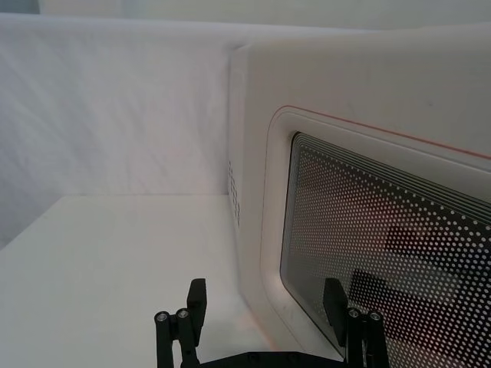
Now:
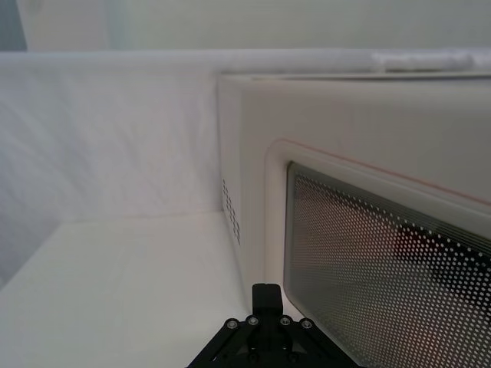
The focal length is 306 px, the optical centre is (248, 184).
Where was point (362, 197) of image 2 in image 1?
[373, 171]
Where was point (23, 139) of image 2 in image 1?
[28, 105]
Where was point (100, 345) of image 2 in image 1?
[84, 317]
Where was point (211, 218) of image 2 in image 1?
[214, 201]
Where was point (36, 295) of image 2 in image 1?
[28, 262]
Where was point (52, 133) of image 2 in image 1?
[58, 100]
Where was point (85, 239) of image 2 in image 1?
[85, 211]
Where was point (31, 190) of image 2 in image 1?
[35, 158]
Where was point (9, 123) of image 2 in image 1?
[15, 87]
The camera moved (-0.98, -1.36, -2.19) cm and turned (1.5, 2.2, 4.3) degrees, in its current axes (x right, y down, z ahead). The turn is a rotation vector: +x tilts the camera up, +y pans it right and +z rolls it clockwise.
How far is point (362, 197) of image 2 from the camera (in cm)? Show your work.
In image 1: (373, 171)
Lens distortion: small
With the camera's turn undone = (373, 171) rotated by (-1.5, -2.2, -4.3) degrees = (358, 170)
Parallax in y = 170 − 197 = -27 px
Pixels from centre = 170 − 184 = -14 px
Depth = (focal length × move down − pixels from centre × move ahead) / parallax = (306 × (-1.36) − (-14) × (-2.19)) / (-27) = (-416.16 − 30.66) / (-27) = -446.82 / (-27) = 16.5 cm
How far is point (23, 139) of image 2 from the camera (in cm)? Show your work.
In image 1: (28, 105)
Lens distortion: small
With the camera's turn undone = (28, 105) rotated by (-1.5, -2.2, -4.3) degrees = (6, 129)
Parallax in x = 6 − 23 = -17 px
Pixels from centre = 6 − 248 = -242 px
Depth = (focal length × move right − pixels from centre × move ahead) / parallax = (306 × (-0.98) − (-242) × (-2.19)) / (-17) = (-299.88 − 529.98) / (-17) = -829.86 / (-17) = 48.8 cm
